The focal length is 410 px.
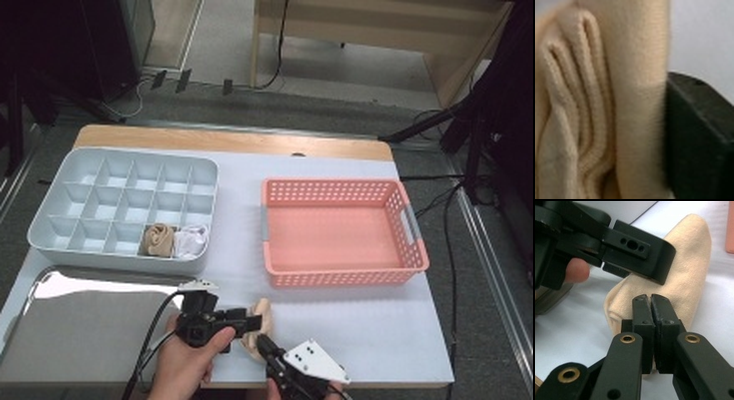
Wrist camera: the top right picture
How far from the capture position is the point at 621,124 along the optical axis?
0.309 feet

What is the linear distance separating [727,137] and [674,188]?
22 mm

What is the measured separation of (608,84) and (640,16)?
17 mm

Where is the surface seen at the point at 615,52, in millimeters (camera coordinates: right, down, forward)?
(-5, -11, 94)

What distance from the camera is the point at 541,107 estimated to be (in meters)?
0.096

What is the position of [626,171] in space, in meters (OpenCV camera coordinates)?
(-0.002, 0.016, 0.094)

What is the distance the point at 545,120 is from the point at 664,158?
2.8 cm

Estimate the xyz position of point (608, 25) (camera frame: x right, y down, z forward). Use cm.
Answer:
(-0.6, -1.7, 9.6)

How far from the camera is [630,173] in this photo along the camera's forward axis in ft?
0.308

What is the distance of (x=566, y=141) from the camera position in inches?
3.50

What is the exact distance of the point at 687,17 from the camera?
238mm

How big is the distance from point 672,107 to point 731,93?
15.8cm

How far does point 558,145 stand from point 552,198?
12mm

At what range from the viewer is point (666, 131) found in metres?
0.096

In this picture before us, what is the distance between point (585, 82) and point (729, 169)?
3.6cm

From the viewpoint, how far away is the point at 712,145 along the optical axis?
3.11 inches

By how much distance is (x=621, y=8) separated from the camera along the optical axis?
3.70 inches

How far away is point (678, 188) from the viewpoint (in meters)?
0.091
